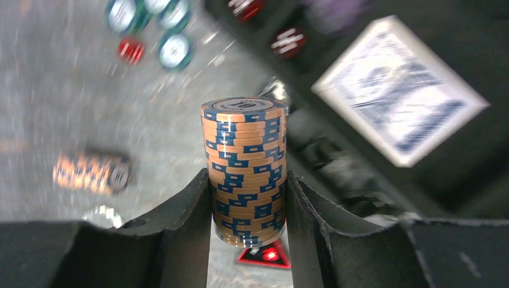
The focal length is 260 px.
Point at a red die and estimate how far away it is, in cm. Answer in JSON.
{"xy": [131, 47], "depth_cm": 28.2}
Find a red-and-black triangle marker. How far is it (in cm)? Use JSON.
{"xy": [269, 256], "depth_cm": 28.1}
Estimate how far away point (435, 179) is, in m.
0.209
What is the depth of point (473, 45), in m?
0.178
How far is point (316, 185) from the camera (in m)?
0.244
